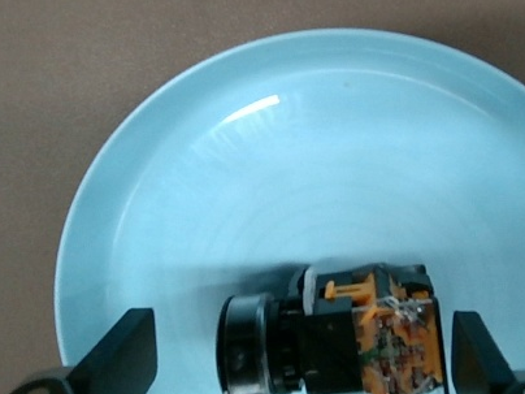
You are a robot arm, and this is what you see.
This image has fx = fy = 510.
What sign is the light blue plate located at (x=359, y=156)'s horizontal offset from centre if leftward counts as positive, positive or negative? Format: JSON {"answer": "negative"}
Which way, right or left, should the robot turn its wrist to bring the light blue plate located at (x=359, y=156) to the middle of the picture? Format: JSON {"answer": "right"}
